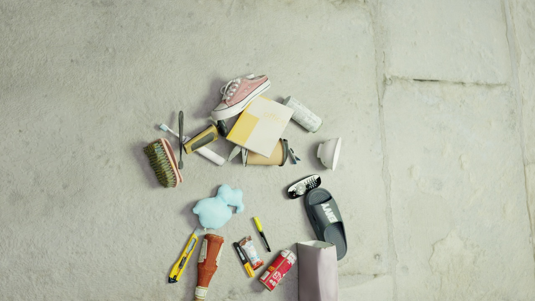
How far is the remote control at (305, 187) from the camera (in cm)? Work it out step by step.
Edge pixels: (287, 195), (320, 177)
Real size across the line of sight ≈ 12.5 cm
Apparent size = √((320 − 287)² + (195 − 177)²) = 38 px
Focal length ≈ 380 px
Depth = focal length × real size / apparent size = 380 × 12.5 / 38 = 125.0 cm
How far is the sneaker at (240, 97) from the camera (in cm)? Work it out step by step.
Edge pixels: (213, 120), (266, 75)
Real size across the line of sight ≈ 21.4 cm
Apparent size = √((266 − 213)² + (120 − 75)²) = 70 px
Depth = focal length × real size / apparent size = 380 × 21.4 / 70 = 116.2 cm
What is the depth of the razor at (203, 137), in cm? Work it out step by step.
Edge pixels: (183, 147), (226, 126)
Real size across the line of sight ≈ 14.2 cm
Apparent size = √((226 − 183)² + (147 − 126)²) = 48 px
Depth = focal length × real size / apparent size = 380 × 14.2 / 48 = 112.4 cm
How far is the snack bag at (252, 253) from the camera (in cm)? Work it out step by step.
Edge pixels: (243, 238), (260, 267)
Real size across the line of sight ≈ 10.3 cm
Apparent size = √((260 − 243)² + (267 − 238)²) = 34 px
Depth = focal length × real size / apparent size = 380 × 10.3 / 34 = 115.1 cm
